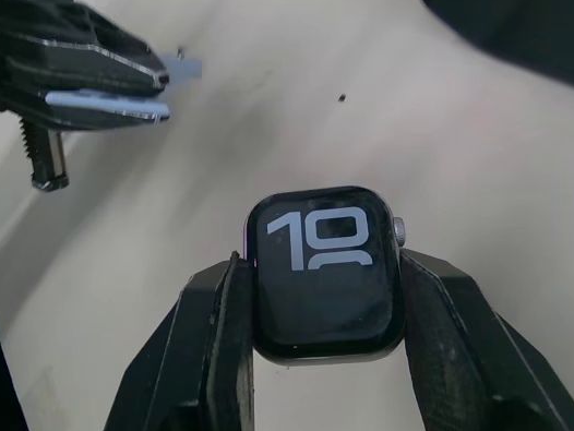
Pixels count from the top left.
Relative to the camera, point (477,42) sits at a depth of 6.0 inches.
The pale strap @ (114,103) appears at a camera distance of 4.2 inches.
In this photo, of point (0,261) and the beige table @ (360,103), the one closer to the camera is the beige table @ (360,103).
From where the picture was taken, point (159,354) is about 2.5 inches away.
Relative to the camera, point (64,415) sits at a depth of 8.1 inches.
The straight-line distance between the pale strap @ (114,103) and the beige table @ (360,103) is 3.9 inches.
